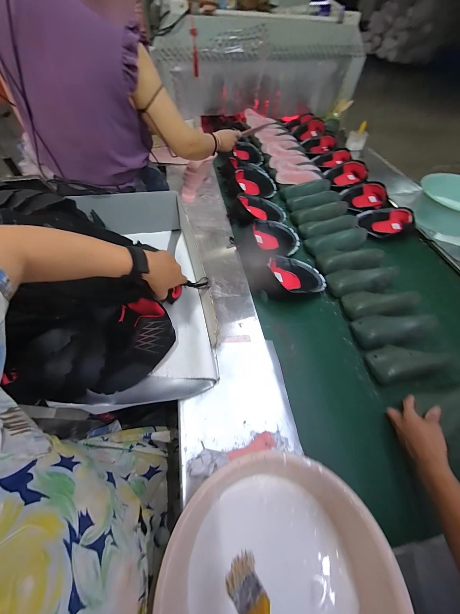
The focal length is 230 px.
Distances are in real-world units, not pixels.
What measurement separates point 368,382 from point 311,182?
93.6cm

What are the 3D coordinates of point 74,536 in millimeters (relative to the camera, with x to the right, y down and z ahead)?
(-138, 205, 207)

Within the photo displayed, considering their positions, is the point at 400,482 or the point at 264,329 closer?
the point at 400,482

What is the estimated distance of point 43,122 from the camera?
710 mm

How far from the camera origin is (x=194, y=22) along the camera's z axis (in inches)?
48.77

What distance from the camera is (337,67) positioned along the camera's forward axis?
1.535 meters

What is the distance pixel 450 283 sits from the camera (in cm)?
80.9

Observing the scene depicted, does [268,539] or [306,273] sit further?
[306,273]

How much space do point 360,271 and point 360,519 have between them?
26.16 inches

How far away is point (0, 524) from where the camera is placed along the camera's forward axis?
16.5cm

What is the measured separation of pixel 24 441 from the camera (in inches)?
8.38

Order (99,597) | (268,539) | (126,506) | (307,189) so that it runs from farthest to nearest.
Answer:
1. (307,189)
2. (268,539)
3. (126,506)
4. (99,597)

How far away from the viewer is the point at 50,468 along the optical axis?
228 mm

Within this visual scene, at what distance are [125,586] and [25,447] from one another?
0.179 m

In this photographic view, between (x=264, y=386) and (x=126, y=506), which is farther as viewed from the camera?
(x=264, y=386)

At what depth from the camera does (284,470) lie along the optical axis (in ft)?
1.303

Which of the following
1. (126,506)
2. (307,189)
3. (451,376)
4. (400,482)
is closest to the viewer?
(126,506)

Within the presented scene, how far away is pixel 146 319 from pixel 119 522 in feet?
1.192

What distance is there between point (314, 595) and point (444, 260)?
1091 millimetres

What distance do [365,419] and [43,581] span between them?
1.970ft

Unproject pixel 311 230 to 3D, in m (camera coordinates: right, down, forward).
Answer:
(0.320, -0.299, 0.909)

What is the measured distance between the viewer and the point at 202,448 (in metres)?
0.472

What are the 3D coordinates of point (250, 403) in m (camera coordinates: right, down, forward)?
(0.048, 0.222, 0.535)
